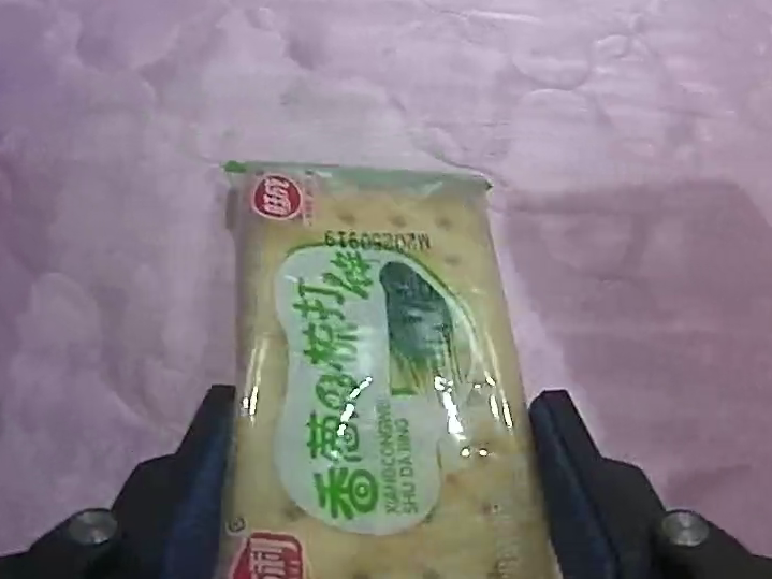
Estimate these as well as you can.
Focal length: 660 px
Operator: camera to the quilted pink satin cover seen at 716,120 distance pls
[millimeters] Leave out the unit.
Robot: 226
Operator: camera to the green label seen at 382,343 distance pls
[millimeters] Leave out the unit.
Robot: 125
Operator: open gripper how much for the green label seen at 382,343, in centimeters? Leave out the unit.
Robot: 3
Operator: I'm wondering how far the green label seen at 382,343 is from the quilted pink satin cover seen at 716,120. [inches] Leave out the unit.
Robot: 7
